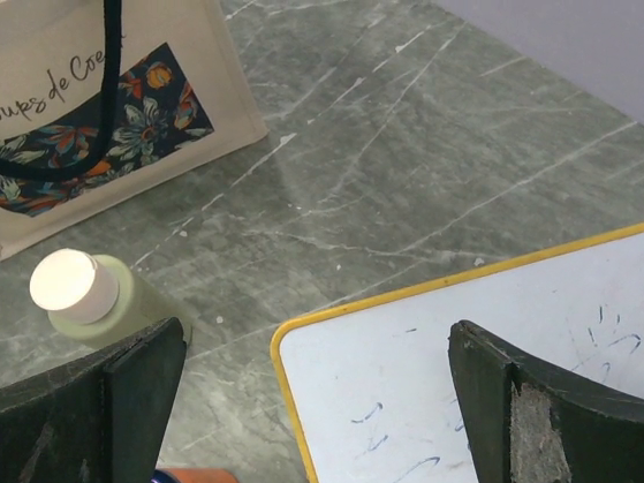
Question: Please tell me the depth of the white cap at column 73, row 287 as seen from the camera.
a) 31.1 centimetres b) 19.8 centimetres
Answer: a

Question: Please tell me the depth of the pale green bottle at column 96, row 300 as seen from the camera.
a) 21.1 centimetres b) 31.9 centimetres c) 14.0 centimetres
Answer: b

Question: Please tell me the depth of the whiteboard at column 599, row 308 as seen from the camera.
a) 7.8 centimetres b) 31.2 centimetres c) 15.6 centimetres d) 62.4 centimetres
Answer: b

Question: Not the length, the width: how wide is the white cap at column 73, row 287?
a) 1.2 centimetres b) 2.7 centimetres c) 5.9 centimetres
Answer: c

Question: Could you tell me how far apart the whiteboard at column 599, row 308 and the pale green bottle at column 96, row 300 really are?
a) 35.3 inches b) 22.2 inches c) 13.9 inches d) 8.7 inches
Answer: c

